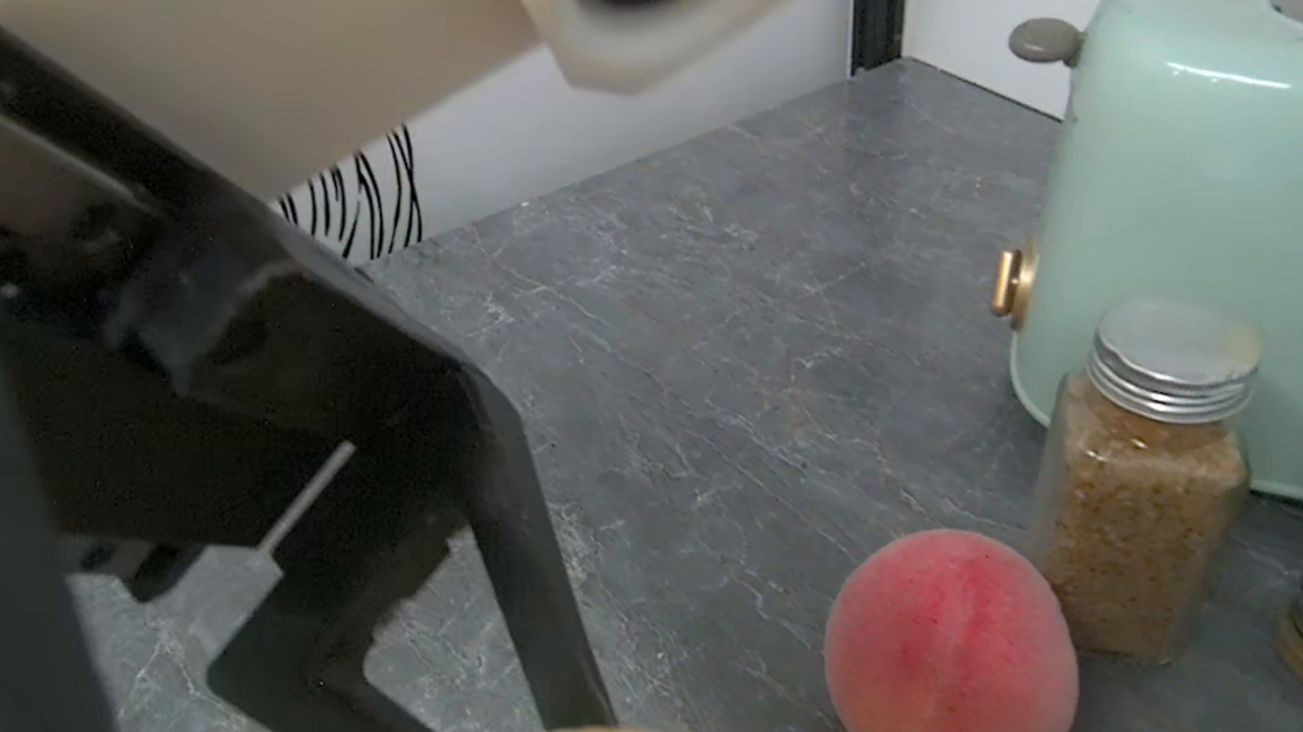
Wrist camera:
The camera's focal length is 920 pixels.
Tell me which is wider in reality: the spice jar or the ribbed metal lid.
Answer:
The spice jar.
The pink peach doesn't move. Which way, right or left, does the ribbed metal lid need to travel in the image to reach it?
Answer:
Left.
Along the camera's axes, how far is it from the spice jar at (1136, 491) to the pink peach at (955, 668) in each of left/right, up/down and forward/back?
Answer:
2.4 inches left / 1.8 inches down / 0.7 inches back.
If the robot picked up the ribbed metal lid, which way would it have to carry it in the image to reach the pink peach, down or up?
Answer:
Down.
